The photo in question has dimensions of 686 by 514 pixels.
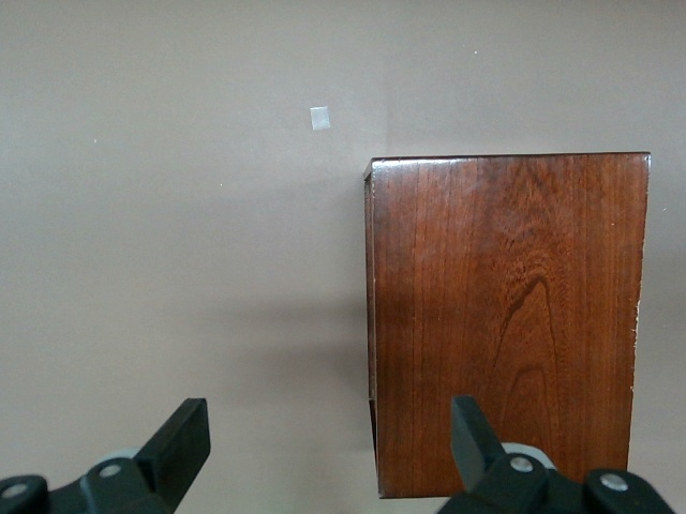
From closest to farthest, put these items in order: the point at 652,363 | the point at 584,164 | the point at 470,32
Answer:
the point at 584,164
the point at 470,32
the point at 652,363

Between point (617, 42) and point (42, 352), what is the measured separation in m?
0.937

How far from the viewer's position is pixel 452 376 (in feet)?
1.334

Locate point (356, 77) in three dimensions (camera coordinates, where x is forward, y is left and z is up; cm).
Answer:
(56.5, -1.4, 25.2)

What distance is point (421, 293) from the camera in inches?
15.52

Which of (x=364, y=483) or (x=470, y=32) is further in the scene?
(x=364, y=483)

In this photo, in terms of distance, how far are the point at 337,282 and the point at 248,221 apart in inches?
6.09

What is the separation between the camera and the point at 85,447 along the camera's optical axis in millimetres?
642

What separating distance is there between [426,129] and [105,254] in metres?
0.493

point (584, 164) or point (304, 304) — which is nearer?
point (584, 164)

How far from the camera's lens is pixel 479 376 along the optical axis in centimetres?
40.7

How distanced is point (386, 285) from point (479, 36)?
1.292 feet

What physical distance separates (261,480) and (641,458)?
60.1 centimetres

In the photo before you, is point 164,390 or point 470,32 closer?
point 470,32

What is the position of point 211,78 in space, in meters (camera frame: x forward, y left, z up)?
(0.565, 0.184, 0.251)

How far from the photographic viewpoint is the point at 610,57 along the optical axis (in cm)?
56.2

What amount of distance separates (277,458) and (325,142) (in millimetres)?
486

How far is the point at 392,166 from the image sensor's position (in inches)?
14.82

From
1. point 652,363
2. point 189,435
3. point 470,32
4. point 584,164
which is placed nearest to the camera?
point 189,435

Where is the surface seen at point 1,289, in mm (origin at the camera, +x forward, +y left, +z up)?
(606, 508, -41)

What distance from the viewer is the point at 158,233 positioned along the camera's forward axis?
0.596 m

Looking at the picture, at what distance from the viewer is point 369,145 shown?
0.579 m

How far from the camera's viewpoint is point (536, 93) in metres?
0.569
